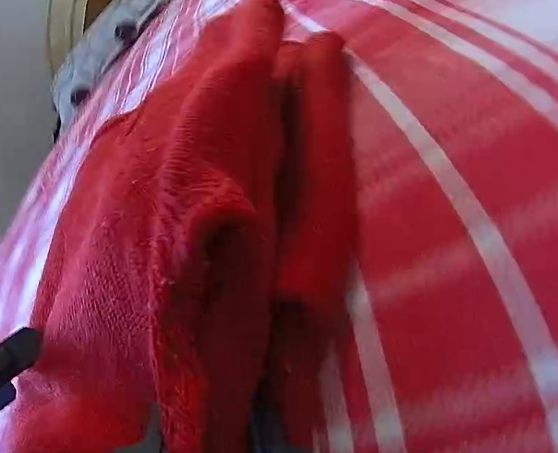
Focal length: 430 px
In this image, the depth of the spot at pixel (38, 91) is roughly 179 centimetres.
Between the spot at pixel (489, 288) and the spot at pixel (32, 227), the distance is 76 centimetres.
The distance from the camera to the spot at pixel (32, 227) comes out to 68 centimetres.
From the look of it, the spot at pixel (546, 385) is 8 centimetres from the camera.
Measured from the camera, the spot at pixel (502, 108) is 12 centimetres away.
Measured from the camera, the spot at pixel (490, 68) is 14 centimetres away.
